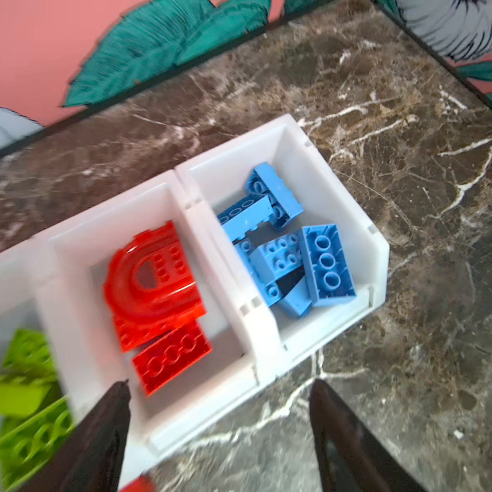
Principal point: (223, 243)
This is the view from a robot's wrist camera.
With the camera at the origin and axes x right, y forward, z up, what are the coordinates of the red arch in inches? (-2.4, 10.0, -1.4)
